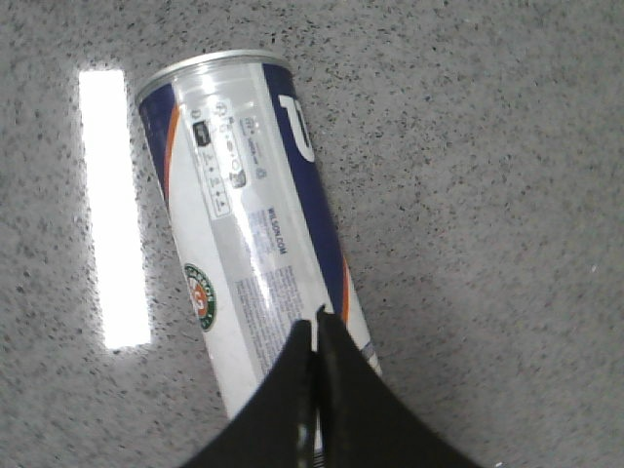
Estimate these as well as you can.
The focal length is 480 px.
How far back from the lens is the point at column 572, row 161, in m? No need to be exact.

about 0.31m

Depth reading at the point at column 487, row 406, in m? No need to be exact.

about 0.28m

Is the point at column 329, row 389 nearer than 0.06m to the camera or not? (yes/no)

no

